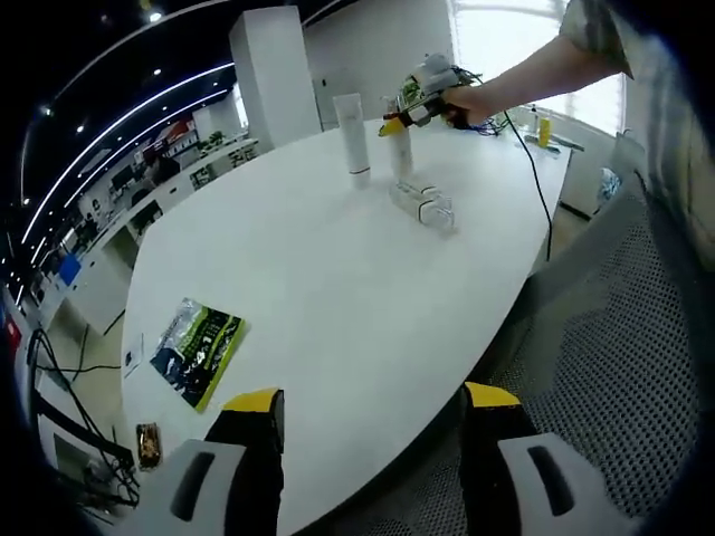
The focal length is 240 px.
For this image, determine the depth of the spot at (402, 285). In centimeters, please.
24.2 cm
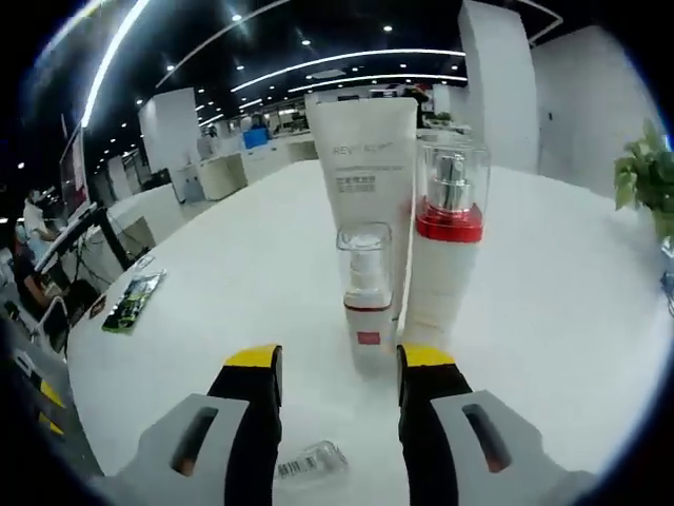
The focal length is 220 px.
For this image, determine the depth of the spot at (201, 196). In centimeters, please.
348.0 cm
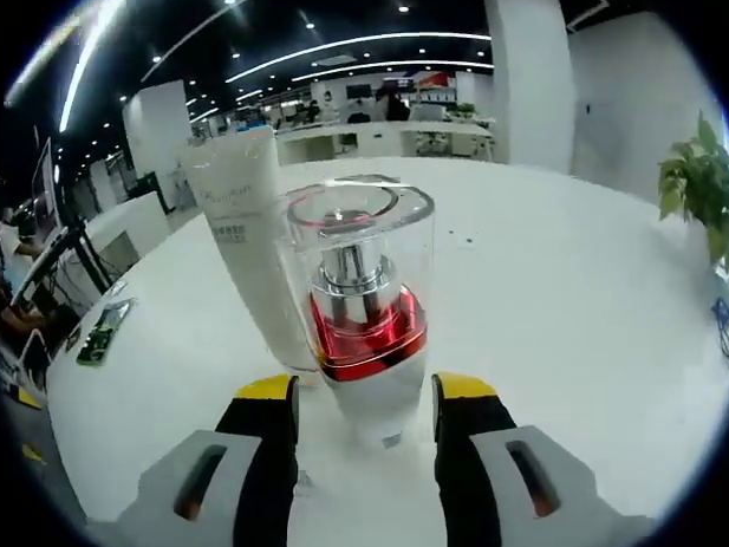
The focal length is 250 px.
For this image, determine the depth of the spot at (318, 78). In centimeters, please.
399.2 cm
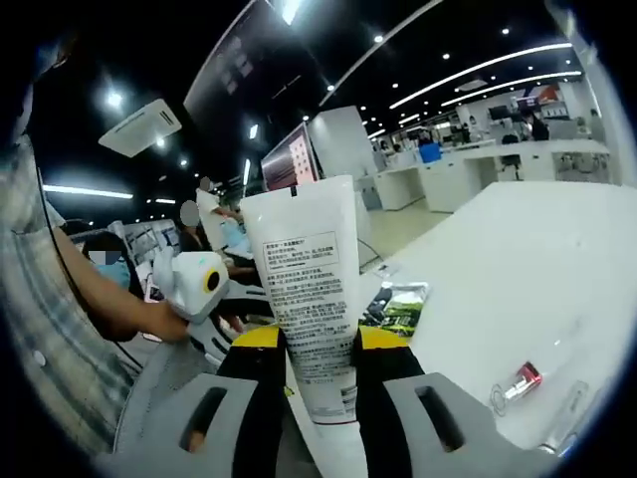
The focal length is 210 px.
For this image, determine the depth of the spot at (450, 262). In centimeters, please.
40.4 cm
